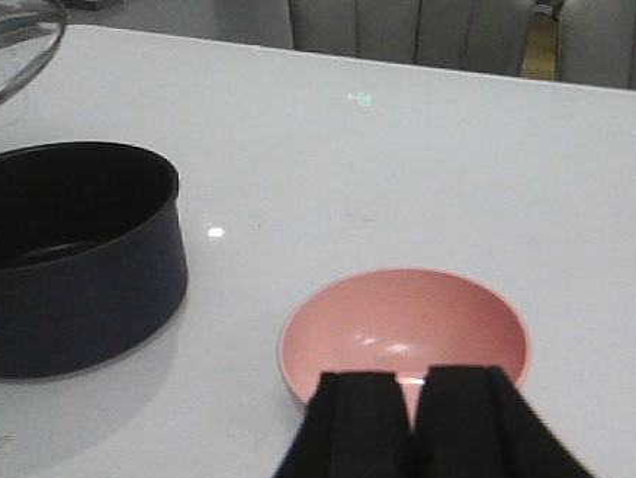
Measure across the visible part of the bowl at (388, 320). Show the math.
True span ≈ 13.2 cm
Edge pixels: (279, 342), (529, 342)
Apparent span = 529 - 279 = 250 px
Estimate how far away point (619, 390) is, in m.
0.43
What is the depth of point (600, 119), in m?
0.79
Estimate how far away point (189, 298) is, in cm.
50.9
